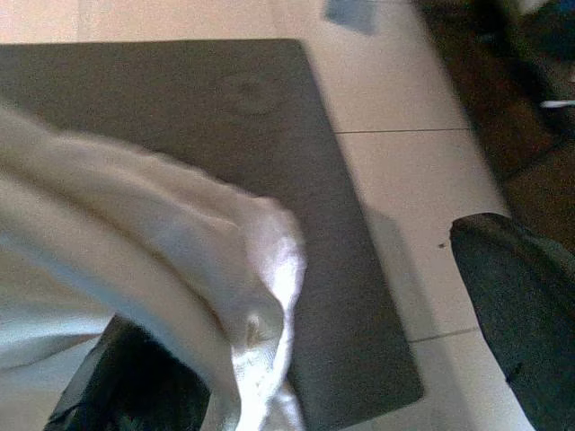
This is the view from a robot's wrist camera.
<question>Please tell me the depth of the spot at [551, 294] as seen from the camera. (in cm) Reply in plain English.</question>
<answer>The camera is separated from the spot at [551, 294] by 6.7 cm.</answer>
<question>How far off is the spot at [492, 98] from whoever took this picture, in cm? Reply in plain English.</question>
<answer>The estimated depth of the spot at [492, 98] from the camera is 88.7 cm.</answer>
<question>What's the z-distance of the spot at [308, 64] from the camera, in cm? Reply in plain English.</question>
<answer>The spot at [308, 64] lies at roughly 57.3 cm from the camera.</answer>
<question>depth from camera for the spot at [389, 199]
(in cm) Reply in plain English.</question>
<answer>The camera sees the spot at [389, 199] at a depth of 91.9 cm.</answer>
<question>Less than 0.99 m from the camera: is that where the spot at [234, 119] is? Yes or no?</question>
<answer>yes</answer>
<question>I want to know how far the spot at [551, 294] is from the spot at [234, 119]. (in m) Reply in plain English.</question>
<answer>Between the spot at [551, 294] and the spot at [234, 119], the distance is 0.468 m.</answer>
